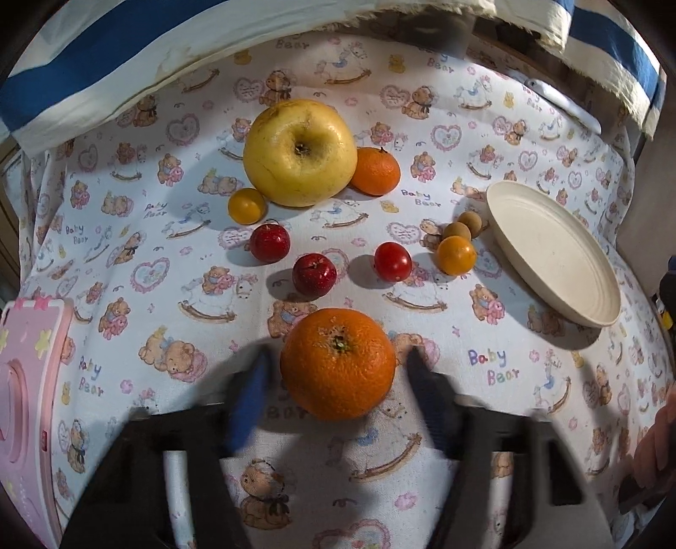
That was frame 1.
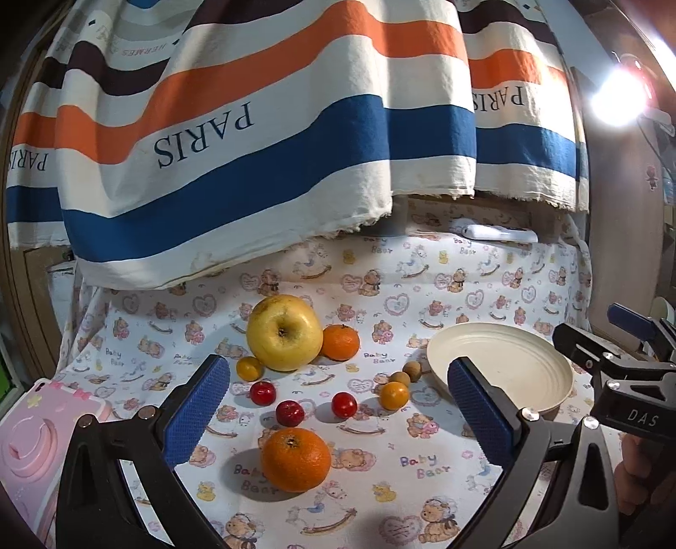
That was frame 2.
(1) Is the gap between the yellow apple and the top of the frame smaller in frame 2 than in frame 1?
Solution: no
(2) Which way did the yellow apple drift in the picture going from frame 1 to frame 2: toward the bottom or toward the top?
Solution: toward the bottom
